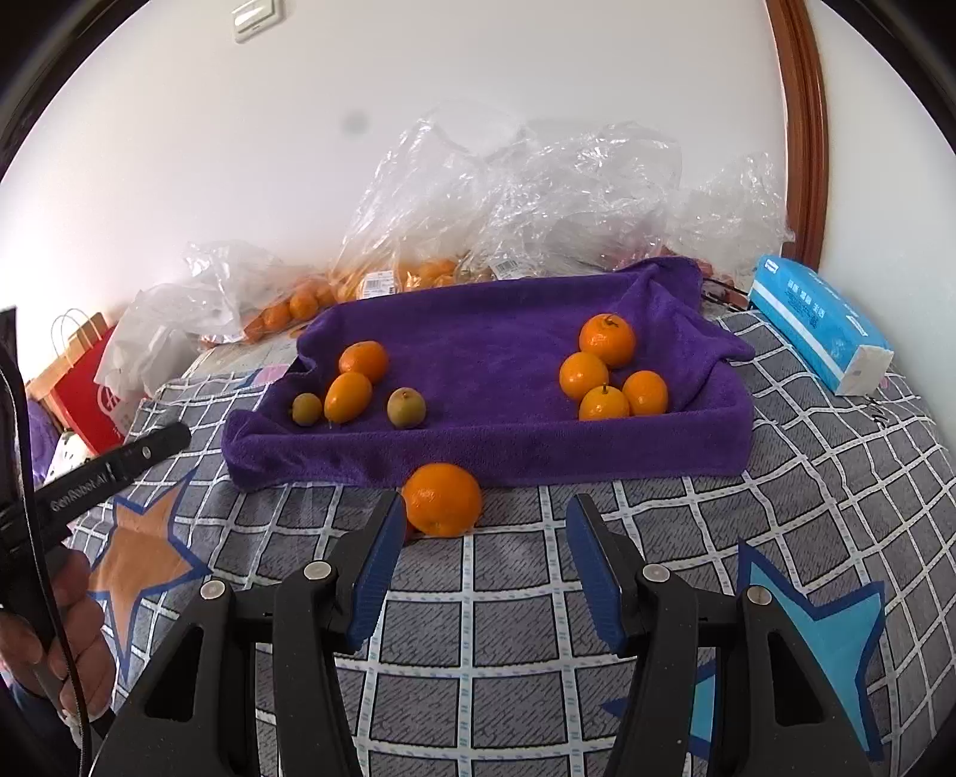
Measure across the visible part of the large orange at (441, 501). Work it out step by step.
Physical span ~ 3.7 cm
Opposite edges: (441, 462), (441, 536)
Apparent span = 536 - 462 = 74 px
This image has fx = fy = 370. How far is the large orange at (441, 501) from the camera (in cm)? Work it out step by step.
Depth = focal length * physical span / apparent span = 370 * 3.7 / 74 = 18.5 cm
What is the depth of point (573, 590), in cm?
15.2
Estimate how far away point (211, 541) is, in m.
0.186
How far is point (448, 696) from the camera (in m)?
0.118
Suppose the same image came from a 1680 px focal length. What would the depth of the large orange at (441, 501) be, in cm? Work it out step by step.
Depth = focal length * physical span / apparent span = 1680 * 3.7 / 74 = 84.0 cm
